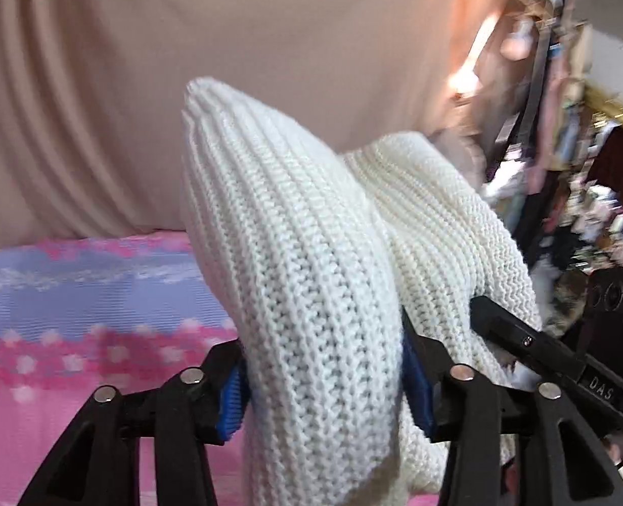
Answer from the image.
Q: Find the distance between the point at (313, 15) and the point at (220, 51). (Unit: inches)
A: 7.2 inches
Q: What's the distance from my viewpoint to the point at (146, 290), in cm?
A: 58.4 centimetres
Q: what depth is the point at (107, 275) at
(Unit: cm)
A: 55.2 centimetres
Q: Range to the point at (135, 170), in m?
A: 0.536 metres
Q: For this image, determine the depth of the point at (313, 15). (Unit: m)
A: 0.448 metres
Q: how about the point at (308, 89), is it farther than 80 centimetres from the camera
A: No
